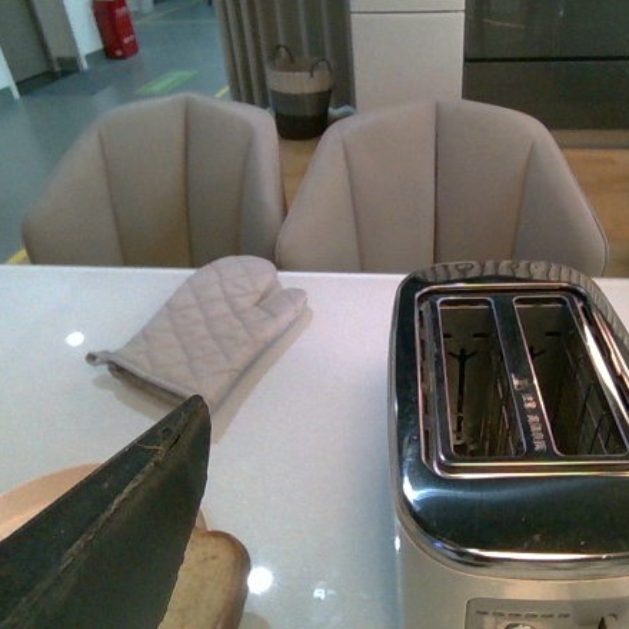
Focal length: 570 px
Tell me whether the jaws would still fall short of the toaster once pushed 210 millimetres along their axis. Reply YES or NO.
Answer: NO.
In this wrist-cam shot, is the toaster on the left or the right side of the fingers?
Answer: Right, that's it.
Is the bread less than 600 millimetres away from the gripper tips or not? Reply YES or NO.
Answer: YES.
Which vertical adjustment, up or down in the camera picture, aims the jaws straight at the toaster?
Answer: Down, in the camera frame.
